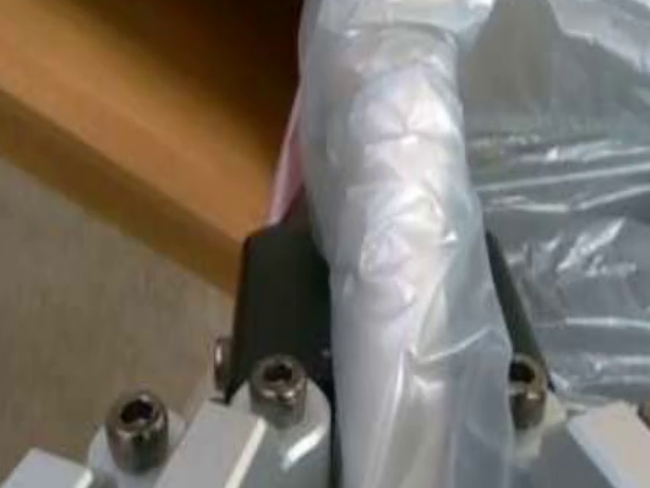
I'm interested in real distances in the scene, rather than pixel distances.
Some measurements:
The Euclidean distance from the spot at pixel (101, 70) to the spot at pixel (218, 312) measures 16.5 cm.
The distance separating the spot at pixel (55, 45) and the spot at pixel (166, 5) is roughly 10.3 cm.
For the spot at pixel (166, 5) versus the spot at pixel (55, 45), closer to the camera is the spot at pixel (55, 45).
The camera is separated from the spot at pixel (9, 10) by 43.6 cm.
The image puts the spot at pixel (130, 55) at a depth of 48.8 cm.
The range offset of the spot at pixel (218, 312) beyond the spot at pixel (101, 70) is 7.9 cm.
In the real scene, the spot at pixel (130, 55) and the spot at pixel (9, 10) are separated by 8.4 cm, point to point.
